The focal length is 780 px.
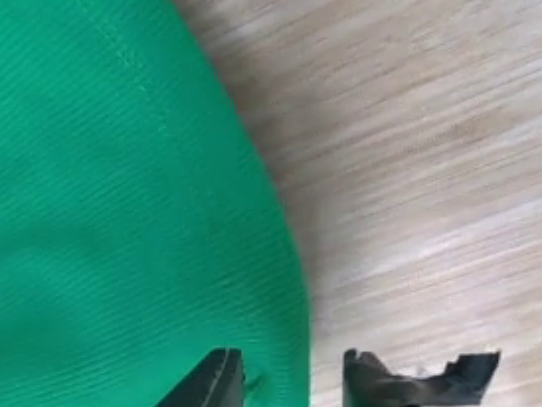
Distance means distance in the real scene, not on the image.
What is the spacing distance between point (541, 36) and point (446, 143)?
0.029 m

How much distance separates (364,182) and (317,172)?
11 millimetres

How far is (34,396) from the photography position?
0.195 m

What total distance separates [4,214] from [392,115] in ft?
0.300

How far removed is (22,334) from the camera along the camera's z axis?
0.632ft

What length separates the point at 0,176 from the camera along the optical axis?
7.07 inches

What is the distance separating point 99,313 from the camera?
0.611 feet

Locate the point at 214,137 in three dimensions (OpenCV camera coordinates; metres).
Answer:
(-0.012, -0.014, 0.165)

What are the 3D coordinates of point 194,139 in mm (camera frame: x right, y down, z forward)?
(-16, -13, 166)

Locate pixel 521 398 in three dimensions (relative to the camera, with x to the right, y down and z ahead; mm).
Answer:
(65, 50, 194)

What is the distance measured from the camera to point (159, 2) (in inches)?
6.24

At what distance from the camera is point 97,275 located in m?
0.183

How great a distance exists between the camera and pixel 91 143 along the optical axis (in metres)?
0.172

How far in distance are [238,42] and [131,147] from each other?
0.105 ft

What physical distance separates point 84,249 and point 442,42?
92mm

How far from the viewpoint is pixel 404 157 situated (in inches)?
6.70

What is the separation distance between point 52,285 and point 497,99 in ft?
0.361

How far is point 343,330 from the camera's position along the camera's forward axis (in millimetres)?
194
